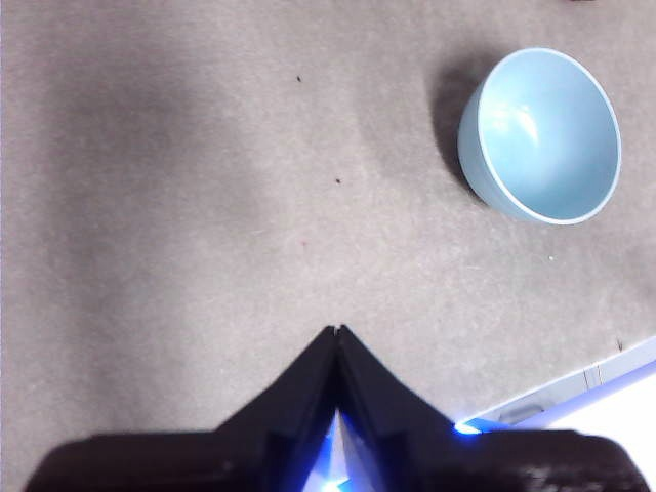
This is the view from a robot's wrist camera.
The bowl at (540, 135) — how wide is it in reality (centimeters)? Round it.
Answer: 12cm.
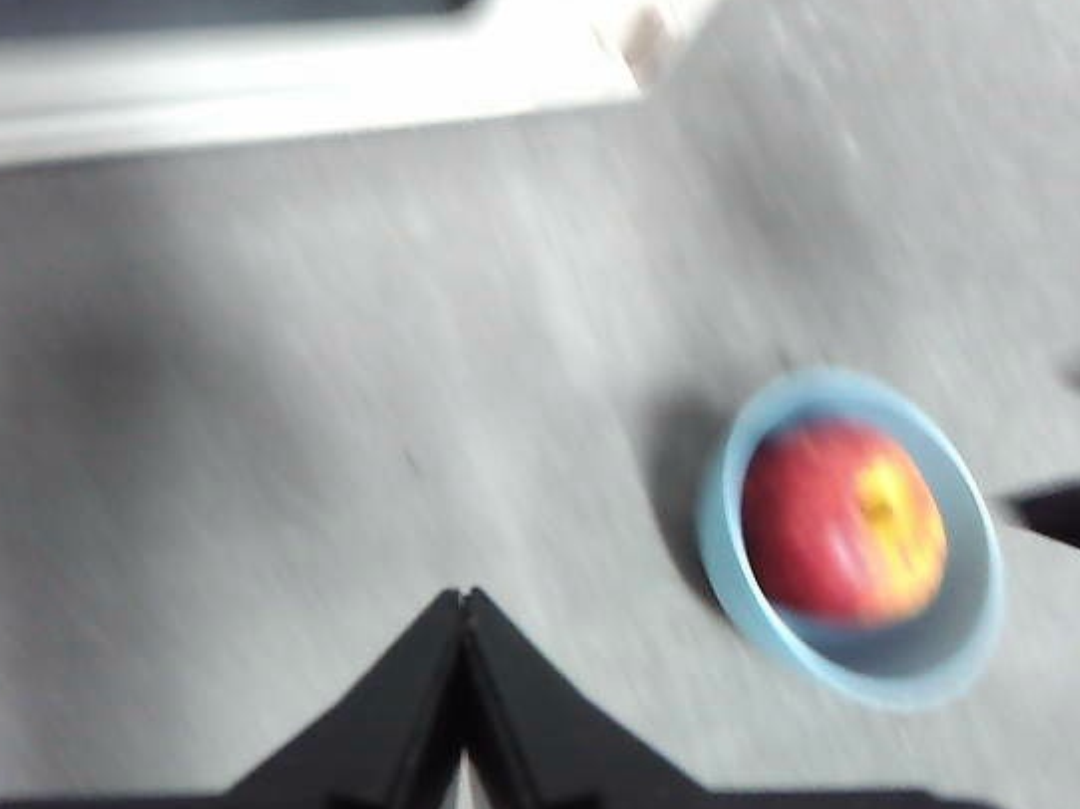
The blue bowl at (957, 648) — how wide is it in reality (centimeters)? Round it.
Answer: 12cm.
